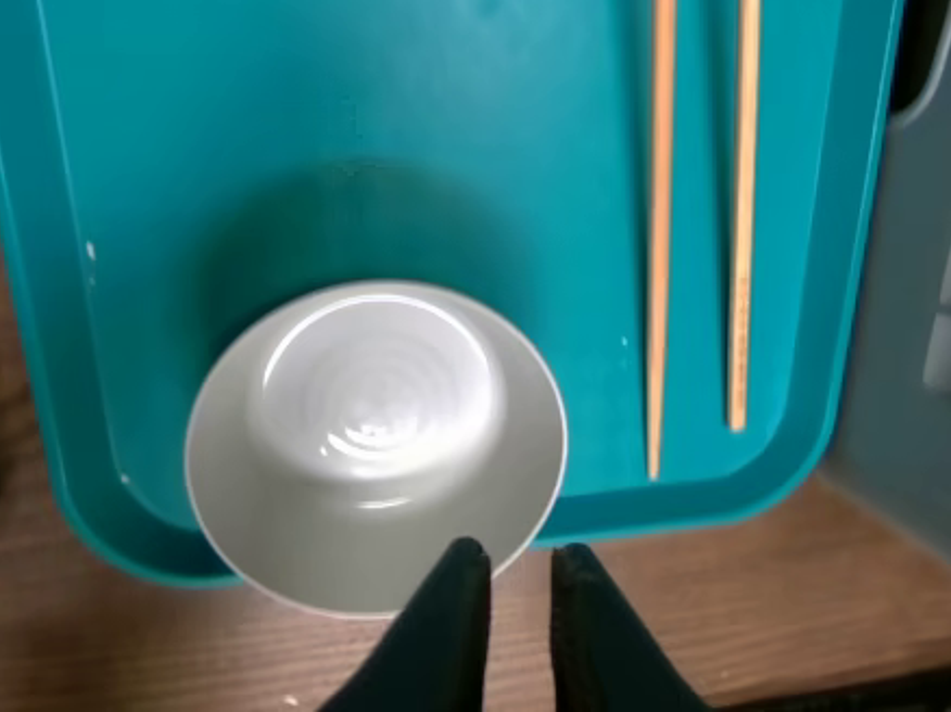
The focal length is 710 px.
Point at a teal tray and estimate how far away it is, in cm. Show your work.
Pixel: (296, 111)
Edges: (7, 258), (860, 258)
Apparent size = 860 - 7 = 853 px
Real size ~ 30.1 cm
Depth = focal length * real size / apparent size = 710 * 30.1 / 853 = 25.1 cm
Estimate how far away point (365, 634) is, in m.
0.303
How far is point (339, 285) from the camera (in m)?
0.252
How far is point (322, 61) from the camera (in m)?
0.230
